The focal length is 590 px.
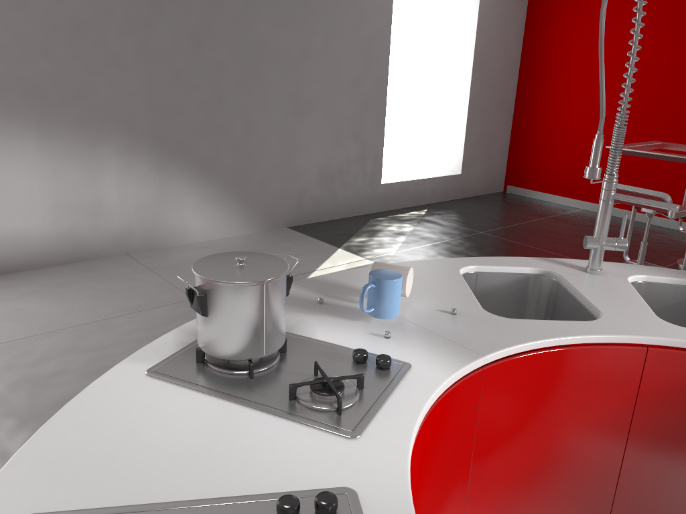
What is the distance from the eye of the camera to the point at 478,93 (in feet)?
22.3

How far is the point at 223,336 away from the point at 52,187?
3.53 meters

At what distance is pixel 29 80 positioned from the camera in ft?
12.6

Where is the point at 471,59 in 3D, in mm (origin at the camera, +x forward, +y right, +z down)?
(6606, 1434, -2201)

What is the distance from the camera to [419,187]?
657cm

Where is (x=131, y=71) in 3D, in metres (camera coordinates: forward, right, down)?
(4.24, -1.51, -1.33)

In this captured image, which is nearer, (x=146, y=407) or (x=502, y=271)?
(x=146, y=407)

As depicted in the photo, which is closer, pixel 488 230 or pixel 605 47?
pixel 488 230

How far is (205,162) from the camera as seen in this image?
481cm

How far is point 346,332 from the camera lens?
1.37m

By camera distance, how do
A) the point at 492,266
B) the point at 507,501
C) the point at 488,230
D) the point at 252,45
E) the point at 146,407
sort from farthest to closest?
the point at 488,230, the point at 252,45, the point at 492,266, the point at 507,501, the point at 146,407

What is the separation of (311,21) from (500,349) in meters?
4.44

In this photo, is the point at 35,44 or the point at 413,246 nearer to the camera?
the point at 35,44

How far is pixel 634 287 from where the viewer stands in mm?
1878

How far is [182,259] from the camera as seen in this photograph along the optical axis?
4.53 m

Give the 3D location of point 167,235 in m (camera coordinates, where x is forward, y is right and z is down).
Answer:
(4.76, -1.40, -0.17)

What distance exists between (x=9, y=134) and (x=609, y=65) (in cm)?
574

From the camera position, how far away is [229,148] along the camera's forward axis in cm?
492

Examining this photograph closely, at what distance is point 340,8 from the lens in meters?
5.26

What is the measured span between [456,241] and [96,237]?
2998mm

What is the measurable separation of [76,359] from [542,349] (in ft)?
7.91

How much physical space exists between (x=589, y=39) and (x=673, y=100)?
114cm

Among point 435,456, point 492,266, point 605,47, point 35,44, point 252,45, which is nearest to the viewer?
point 435,456
